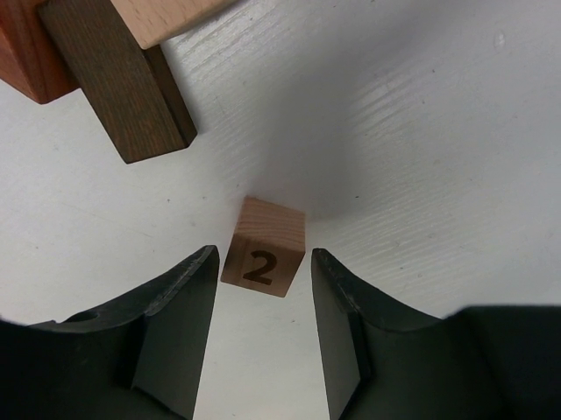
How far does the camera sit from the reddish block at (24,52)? approx. 106 mm
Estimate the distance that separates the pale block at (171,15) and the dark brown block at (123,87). approx. 38 mm
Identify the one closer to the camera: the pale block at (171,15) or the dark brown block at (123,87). the pale block
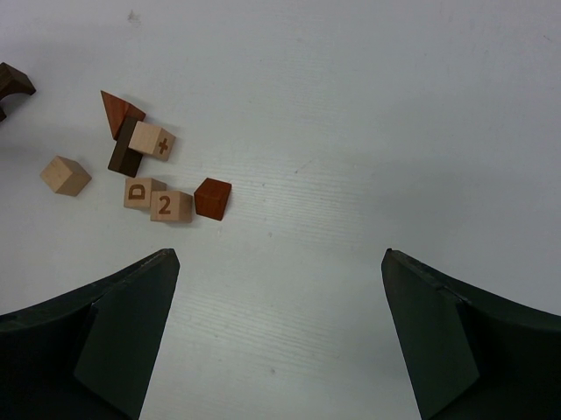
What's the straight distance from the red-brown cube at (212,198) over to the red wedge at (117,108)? approx. 141 mm
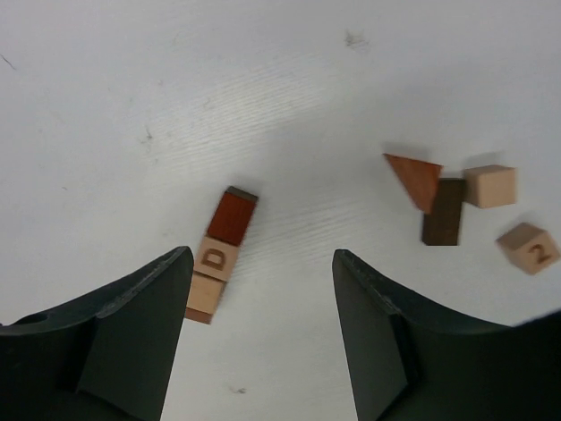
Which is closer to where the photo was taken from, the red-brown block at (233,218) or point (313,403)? the red-brown block at (233,218)
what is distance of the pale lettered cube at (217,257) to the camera approx. 271 mm
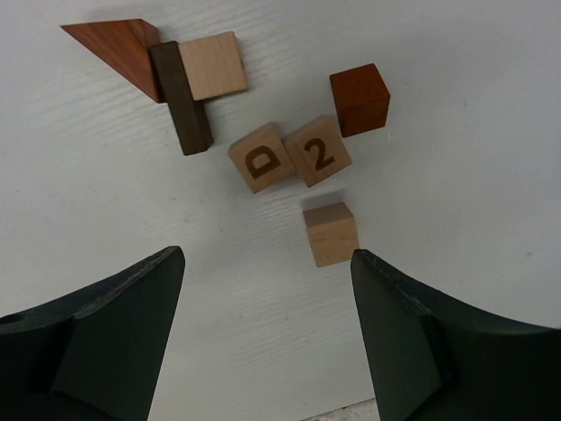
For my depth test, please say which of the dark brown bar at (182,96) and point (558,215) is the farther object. point (558,215)
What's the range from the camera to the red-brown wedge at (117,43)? approx. 180 mm
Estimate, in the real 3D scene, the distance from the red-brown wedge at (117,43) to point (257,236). approx. 143 mm
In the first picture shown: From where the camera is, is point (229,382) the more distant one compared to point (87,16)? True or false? true
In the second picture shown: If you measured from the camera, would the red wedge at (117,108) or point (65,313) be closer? point (65,313)
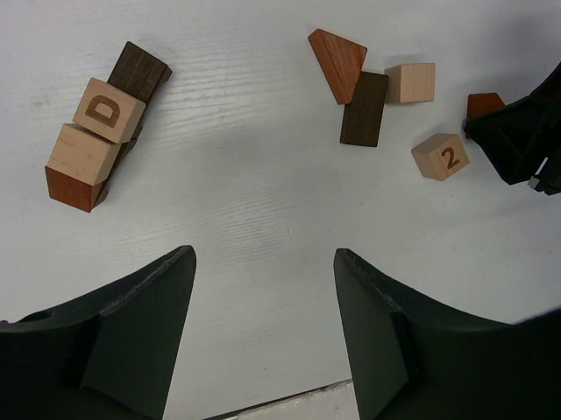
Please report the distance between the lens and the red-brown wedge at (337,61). approx. 254 mm
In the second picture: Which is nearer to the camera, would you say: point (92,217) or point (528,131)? point (528,131)
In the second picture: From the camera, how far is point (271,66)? approx. 364 mm
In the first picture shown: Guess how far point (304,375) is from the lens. approx. 242 mm
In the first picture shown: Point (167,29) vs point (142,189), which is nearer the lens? point (167,29)
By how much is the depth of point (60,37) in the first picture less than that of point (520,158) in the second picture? 200 mm
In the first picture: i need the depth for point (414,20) approx. 116 mm
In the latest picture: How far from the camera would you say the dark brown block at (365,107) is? approx. 281 mm
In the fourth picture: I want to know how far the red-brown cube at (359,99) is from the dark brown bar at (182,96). approx. 101 mm
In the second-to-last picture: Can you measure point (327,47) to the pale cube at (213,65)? approx. 73 mm
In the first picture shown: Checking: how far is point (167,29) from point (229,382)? approx. 238 mm
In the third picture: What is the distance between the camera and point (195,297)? approx. 278 mm
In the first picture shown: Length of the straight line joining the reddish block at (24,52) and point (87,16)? approx. 23 mm
